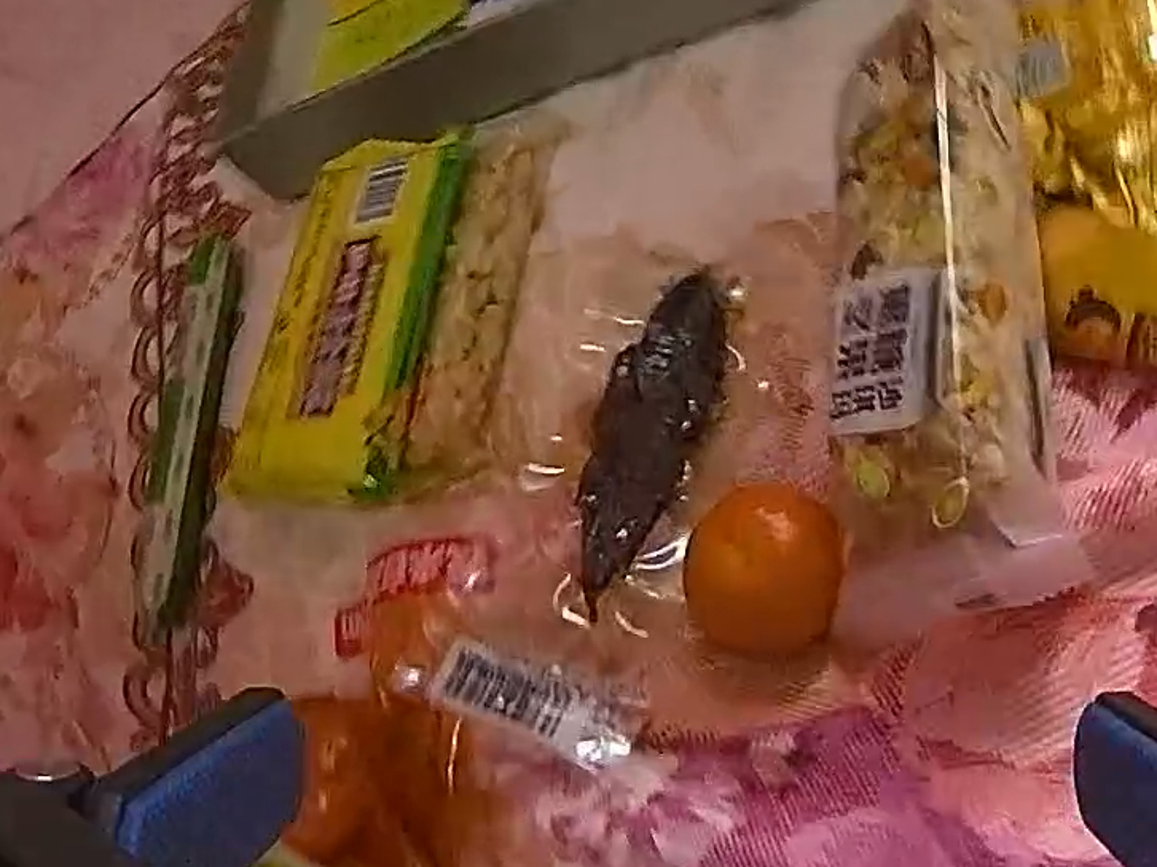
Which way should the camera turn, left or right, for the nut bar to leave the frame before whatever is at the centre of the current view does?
left
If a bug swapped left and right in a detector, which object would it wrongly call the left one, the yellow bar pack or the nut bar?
the nut bar
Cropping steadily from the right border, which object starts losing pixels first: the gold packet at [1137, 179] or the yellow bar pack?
the gold packet
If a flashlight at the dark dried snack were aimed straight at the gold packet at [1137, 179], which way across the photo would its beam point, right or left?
right
